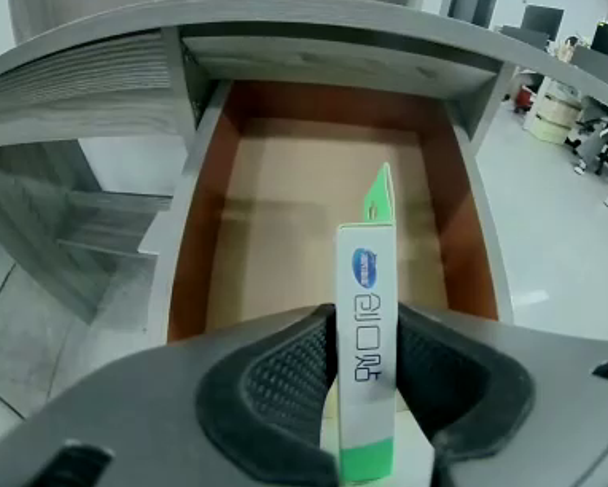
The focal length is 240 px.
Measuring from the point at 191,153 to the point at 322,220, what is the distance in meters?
0.10

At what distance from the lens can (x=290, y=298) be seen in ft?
0.57

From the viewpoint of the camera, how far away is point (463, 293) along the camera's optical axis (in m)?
0.15

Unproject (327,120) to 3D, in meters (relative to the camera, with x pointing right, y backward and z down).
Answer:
(0.020, -0.215, -0.120)

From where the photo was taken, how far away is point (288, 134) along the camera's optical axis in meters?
0.21

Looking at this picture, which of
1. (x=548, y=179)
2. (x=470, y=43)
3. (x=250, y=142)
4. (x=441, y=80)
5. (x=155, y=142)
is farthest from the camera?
(x=548, y=179)

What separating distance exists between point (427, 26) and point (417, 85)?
0.290 ft

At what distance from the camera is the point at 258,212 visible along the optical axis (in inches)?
7.59

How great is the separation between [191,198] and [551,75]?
0.702ft

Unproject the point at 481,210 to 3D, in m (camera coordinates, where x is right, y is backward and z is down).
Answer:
(0.113, -0.127, -0.017)

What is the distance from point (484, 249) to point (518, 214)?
1.30 meters

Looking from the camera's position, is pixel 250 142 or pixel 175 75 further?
pixel 250 142

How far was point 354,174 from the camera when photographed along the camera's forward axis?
20.0cm

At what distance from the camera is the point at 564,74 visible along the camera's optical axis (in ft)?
0.20

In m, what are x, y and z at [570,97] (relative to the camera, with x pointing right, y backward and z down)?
(2.422, -1.096, -1.231)

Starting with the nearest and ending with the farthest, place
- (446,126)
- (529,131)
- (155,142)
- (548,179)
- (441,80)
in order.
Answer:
(441,80) → (446,126) → (155,142) → (548,179) → (529,131)

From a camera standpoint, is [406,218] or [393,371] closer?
[393,371]

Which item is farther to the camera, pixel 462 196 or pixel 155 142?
pixel 155 142

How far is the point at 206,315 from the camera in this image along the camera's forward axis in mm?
172

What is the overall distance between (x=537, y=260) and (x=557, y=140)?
1990 mm

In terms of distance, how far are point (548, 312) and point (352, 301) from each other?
3.776 feet

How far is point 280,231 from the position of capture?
18.8 centimetres

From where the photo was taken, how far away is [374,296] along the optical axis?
0.10m
